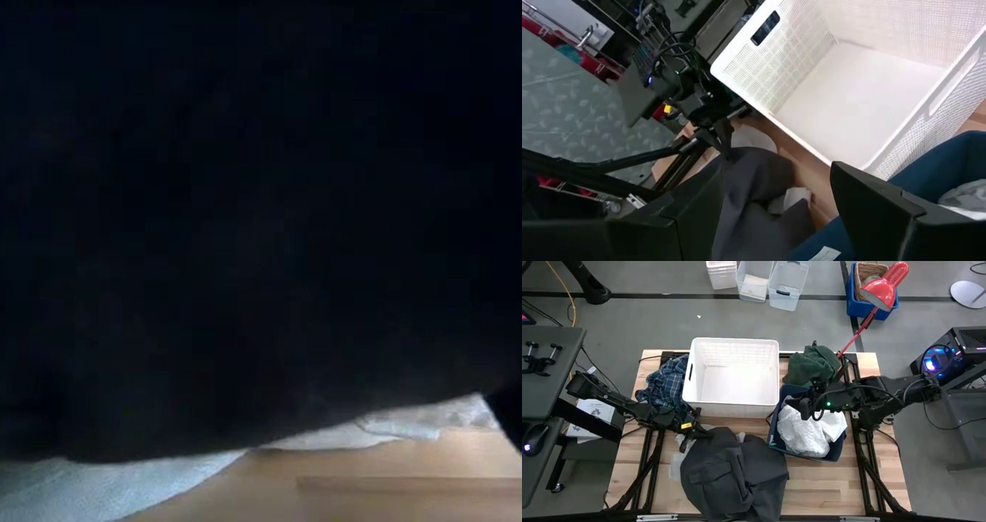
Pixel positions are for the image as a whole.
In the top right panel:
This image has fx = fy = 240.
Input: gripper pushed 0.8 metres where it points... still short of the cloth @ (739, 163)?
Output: No.
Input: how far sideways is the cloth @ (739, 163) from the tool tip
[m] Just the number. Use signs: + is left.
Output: 0.048
